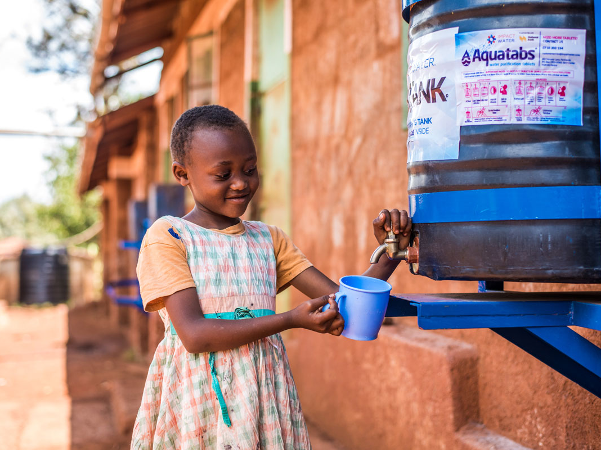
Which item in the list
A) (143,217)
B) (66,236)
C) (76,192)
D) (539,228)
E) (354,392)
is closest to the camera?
(539,228)

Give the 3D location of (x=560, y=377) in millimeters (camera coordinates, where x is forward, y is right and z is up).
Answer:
(2108, 900, -529)

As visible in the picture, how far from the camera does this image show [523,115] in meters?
1.29

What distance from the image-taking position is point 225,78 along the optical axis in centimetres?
681

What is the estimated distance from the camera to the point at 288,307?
191 inches

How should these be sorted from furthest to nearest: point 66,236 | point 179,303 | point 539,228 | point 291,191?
point 66,236, point 291,191, point 179,303, point 539,228

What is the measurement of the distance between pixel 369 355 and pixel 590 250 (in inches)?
83.4

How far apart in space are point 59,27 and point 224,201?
51.5 ft

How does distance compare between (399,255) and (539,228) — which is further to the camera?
(399,255)

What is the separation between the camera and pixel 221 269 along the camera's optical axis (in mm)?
1677

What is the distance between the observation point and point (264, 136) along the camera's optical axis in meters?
5.68

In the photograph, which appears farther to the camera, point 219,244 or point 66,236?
point 66,236

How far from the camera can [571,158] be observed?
128cm

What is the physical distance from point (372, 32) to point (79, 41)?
13.9 m

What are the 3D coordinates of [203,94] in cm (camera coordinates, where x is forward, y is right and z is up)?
(760, -120, 162)

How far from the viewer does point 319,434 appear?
3.88 m

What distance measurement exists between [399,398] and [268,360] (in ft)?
4.75

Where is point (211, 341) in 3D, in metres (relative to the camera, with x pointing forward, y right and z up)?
(1.52, -0.22, -0.29)

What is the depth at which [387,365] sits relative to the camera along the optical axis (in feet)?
10.0

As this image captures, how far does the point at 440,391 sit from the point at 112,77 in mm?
6976

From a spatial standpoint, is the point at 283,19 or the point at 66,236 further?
the point at 66,236

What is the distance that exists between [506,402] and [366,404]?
106 cm

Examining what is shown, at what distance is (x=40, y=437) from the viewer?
4.89m
